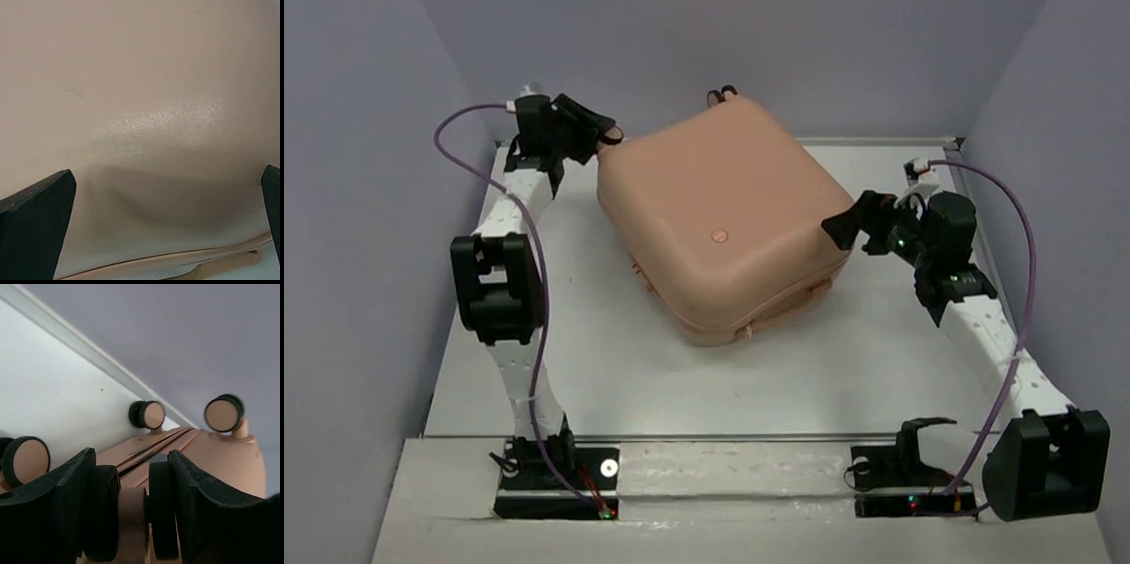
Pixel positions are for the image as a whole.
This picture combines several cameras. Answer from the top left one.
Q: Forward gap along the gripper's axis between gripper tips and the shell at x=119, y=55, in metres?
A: ~0.075 m
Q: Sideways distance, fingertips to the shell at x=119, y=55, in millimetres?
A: left by 25 mm
